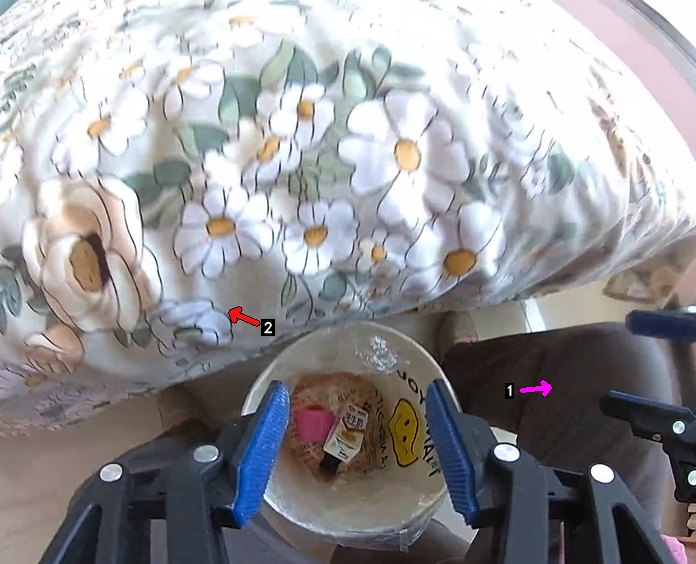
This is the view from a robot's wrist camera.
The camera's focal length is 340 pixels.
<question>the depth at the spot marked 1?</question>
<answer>Around 13.3 inches.</answer>
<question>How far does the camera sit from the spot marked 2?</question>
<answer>Its depth is about 6.8 inches.</answer>
